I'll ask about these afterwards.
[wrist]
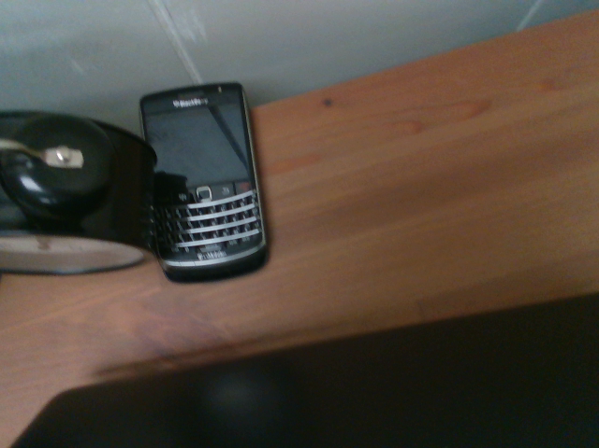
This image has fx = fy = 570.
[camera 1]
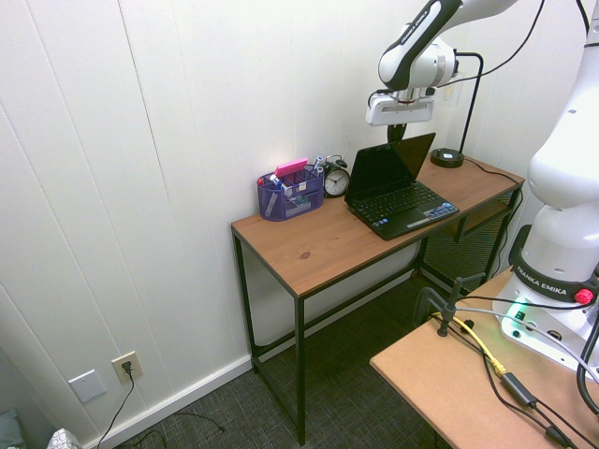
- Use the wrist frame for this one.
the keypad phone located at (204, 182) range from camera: 29.0 cm
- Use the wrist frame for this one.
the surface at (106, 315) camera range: 29.4 cm
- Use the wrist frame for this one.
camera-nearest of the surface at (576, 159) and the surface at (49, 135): The surface at (49, 135)
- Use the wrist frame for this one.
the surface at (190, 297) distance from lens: 29.5 cm
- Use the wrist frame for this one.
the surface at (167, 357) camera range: 29.1 cm
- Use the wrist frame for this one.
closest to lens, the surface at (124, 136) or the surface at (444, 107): The surface at (124, 136)
